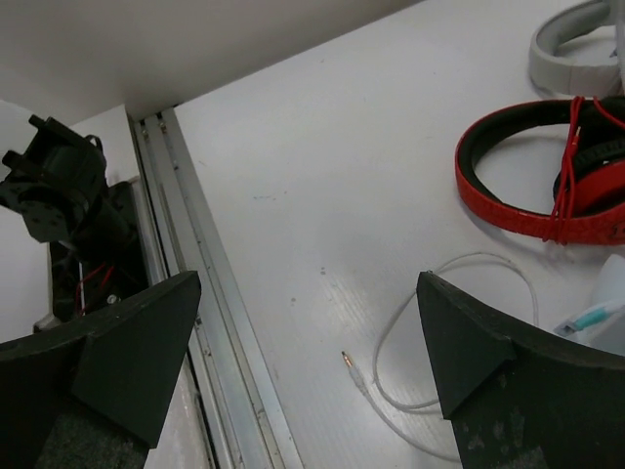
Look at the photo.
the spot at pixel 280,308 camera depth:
36.1 centimeters
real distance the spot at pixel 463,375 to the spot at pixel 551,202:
33.4 centimeters
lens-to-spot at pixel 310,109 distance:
52.9 centimeters
